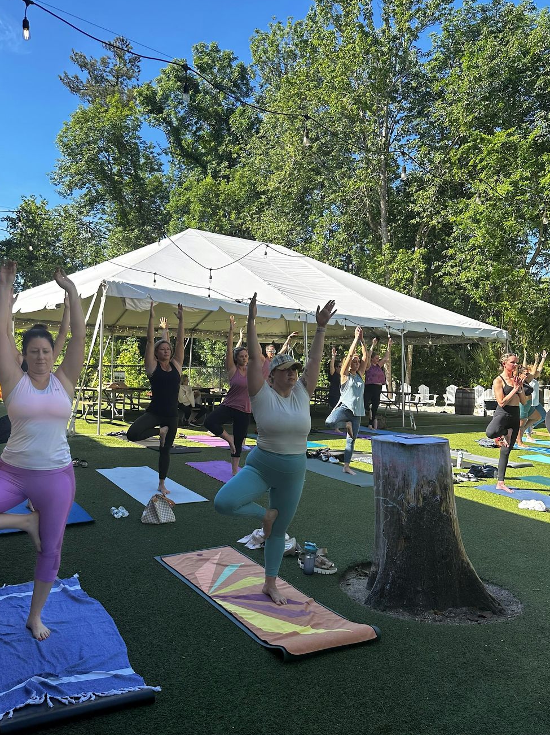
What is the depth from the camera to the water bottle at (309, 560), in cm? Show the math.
Edge pixels: (311, 542), (306, 575)
Real size parallel to the image plane: about 25.8 cm
Apparent size = sqrt((311 - 306)^2 + (575 - 542)^2) = 33 px
Focal length: about 540 px
Depth = focal length * real size / apparent size = 540 * 25.8 / 33 = 422.2 cm
